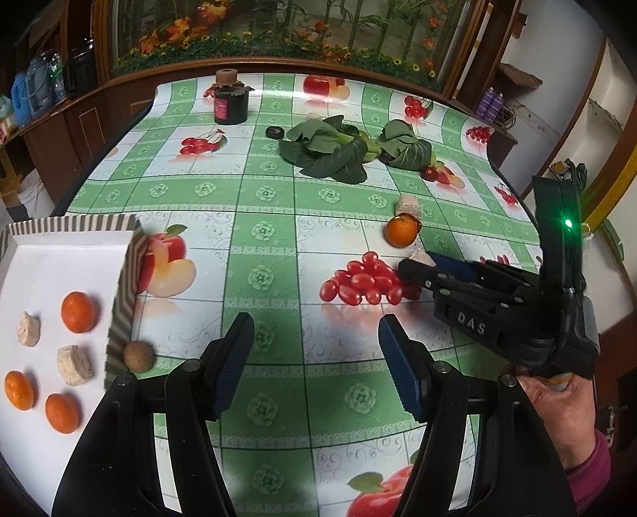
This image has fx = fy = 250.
Tell me the distance between the camera and the small brown round fruit at pixel x=138, y=357. Approximately 124 mm.
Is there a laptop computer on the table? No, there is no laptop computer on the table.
Depth reading at the spot at pixel x=158, y=315? Approximately 159 mm.
Tell me the distance between the camera and the spot at pixel x=207, y=283. Approximately 183 mm.
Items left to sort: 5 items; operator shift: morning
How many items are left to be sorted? There are 5 items left to be sorted.
camera to the spot at pixel x=322, y=110 distance pls Approximately 405 mm.
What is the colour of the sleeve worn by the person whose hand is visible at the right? The sleeve is a dark pinkish purple.
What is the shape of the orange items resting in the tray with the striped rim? Roughly round
